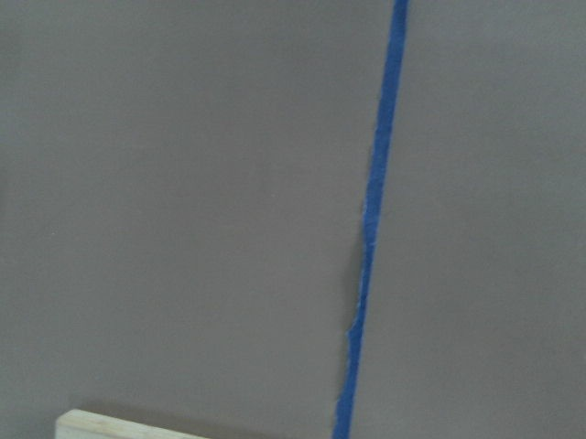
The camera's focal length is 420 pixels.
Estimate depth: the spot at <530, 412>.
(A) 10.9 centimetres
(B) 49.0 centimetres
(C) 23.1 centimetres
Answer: (C)
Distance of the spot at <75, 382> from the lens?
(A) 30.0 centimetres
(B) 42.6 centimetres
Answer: (A)
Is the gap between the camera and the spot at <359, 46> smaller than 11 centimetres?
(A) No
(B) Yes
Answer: (A)
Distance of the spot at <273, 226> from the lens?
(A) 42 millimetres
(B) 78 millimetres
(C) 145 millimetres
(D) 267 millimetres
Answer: (D)
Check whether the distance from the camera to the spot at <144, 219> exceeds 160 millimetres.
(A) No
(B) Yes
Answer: (B)
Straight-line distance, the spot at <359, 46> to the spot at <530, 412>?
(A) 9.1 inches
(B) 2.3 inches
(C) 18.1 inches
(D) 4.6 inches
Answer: (A)
